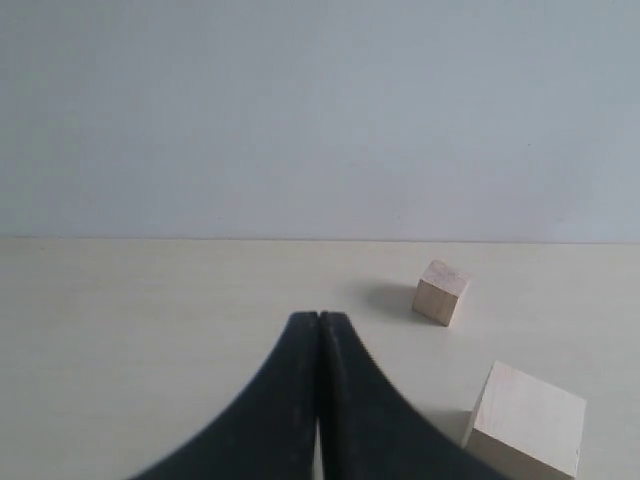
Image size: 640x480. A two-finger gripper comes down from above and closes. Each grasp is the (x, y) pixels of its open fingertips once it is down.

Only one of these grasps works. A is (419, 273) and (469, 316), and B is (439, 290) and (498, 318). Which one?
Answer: A

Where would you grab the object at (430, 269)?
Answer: [[413, 283], [469, 309]]

